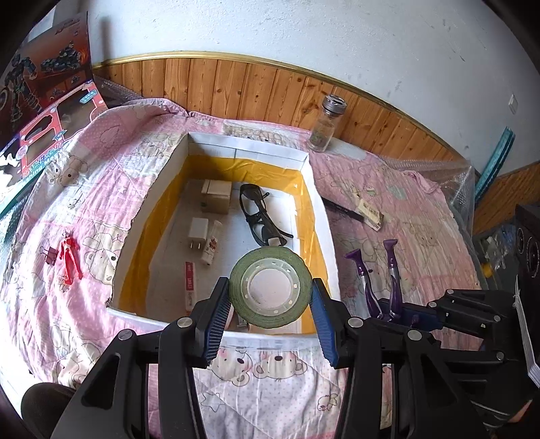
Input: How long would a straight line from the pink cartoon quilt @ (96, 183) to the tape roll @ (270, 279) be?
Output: about 0.479 metres
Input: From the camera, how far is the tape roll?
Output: about 0.116 metres
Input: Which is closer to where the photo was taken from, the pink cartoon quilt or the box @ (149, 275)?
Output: the box
